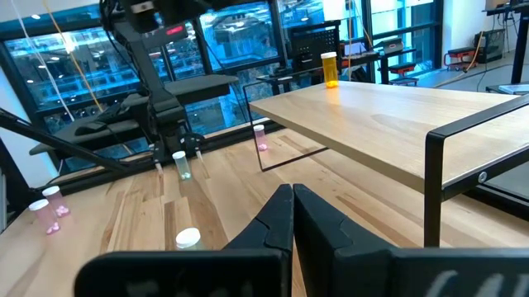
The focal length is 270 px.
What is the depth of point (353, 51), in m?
2.870
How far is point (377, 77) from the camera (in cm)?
349.9
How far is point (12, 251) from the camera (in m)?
0.453
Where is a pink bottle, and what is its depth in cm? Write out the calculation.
Location: (41, 207)
Endpoints: (36, 201), (56, 230)
Span in the image = √((56 - 36)² + (230 - 201)²) = 35 px
Physical span ≈ 6.4 cm
Depth = focal length × physical span / span in the image = 270 × 6.4 / 35 = 49.4 cm
